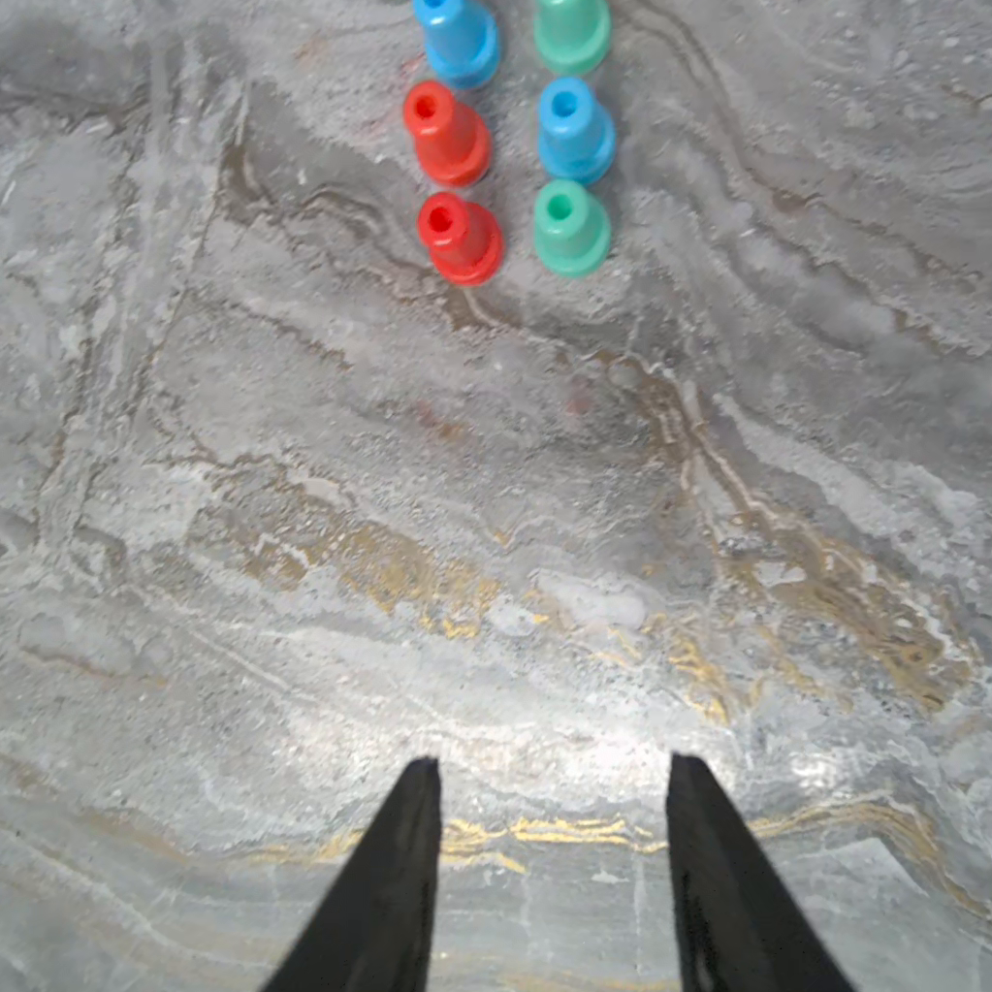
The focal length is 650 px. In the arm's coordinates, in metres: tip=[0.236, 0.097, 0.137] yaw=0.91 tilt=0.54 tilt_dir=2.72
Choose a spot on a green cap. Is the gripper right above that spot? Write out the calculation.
Green cap: at (571, 218)
Spot straight below the gripper: (617, 608)
Error right in the image ≈ -0.011 m
Error up in the image ≈ 0.114 m
Image right, in the arm's axes = (cos(yaw), sin(yaw)) = (cos(0.91), sin(0.91)) = (0.614, 0.790)
Image up, in the arm's axes = (-sin(yaw), cos(yaw)) = (-0.790, 0.614)
Move = error right × image right + error up × image up = -0.011 × (0.614, 0.790) + 0.114 × (-0.790, 0.614) = (-0.097, 0.061) m
Goal = tip + move = (0.236, 0.097) + (-0.097, 0.061) = (0.139, 0.158) m
Distance to move = √((-0.097)² + 0.061²) = 0.115 m
Lined up (within 0.02 m)? 0.115 ≥ 0.02, so no
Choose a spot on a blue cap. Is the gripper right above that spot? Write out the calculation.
Blue cap: at (455, 20)
Spot straight below the gripper: (617, 608)
Error right in the image ≈ -0.049 m
Error up in the image ≈ 0.175 m
Image right, in the arm's axes = (cos(yaw), sin(yaw)) = (cos(0.91), sin(0.91)) = (0.614, 0.790)
Image up, in the arm's axes = (-sin(yaw), cos(yaw)) = (-0.790, 0.614)
Move = error right × image right + error up × image up = -0.049 × (0.614, 0.790) + 0.175 × (-0.790, 0.614) = (-0.168, 0.069) m
Goal = tip + move = (0.236, 0.097) + (-0.168, 0.069) = (0.068, 0.166) m
Distance to move = √((-0.168)² + 0.069²) = 0.182 m
Lined up (within 0.02 m)? 0.182 ≥ 0.02, so no
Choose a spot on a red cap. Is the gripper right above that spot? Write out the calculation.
Red cap: at (448, 134)
Spot straight below the gripper: (617, 608)
Error right in the image ≈ -0.051 m
Error up in the image ≈ 0.143 m
Image right, in the arm's axes = (cos(yaw), sin(yaw)) = (cos(0.91), sin(0.91)) = (0.614, 0.790)
Image up, in the arm's axes = (-sin(yaw), cos(yaw)) = (-0.790, 0.614)
Move = error right × image right + error up × image up = -0.051 × (0.614, 0.790) + 0.143 × (-0.790, 0.614) = (-0.144, 0.048) m
Goal = tip + move = (0.236, 0.097) + (-0.144, 0.048) = (0.092, 0.145) m
Distance to move = √((-0.144)² + 0.048²) = 0.152 m
Lined up (within 0.02 m)? 0.152 ≥ 0.02, so no
